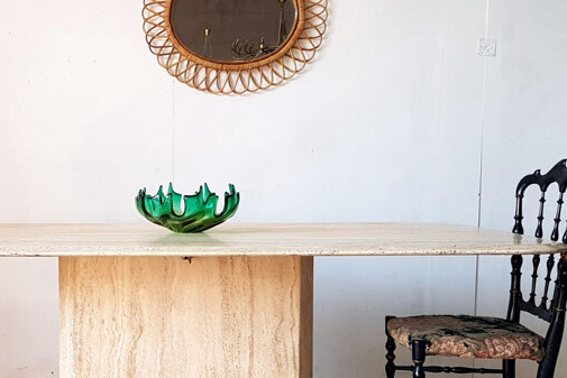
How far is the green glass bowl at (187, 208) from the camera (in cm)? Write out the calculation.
Edge pixels: (135, 205), (239, 205)
Physical span ≈ 30.3 cm
Apparent span = 239 - 135 = 104 px
Focal length ≈ 780 px
Depth = focal length · physical span / apparent span = 780 · 30.3 / 104 = 227.2 cm
